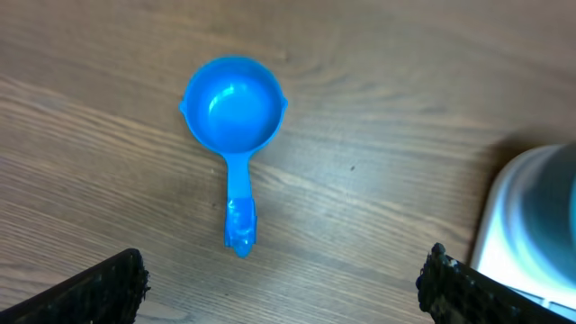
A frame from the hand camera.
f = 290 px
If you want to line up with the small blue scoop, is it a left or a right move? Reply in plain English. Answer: The answer is left.
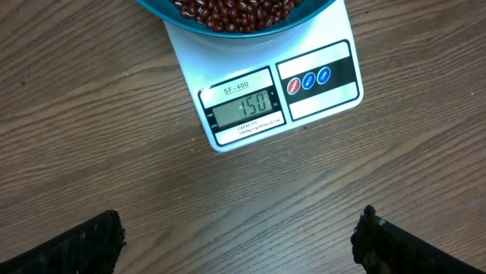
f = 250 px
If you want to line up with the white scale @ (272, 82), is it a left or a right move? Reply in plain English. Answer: The answer is right.
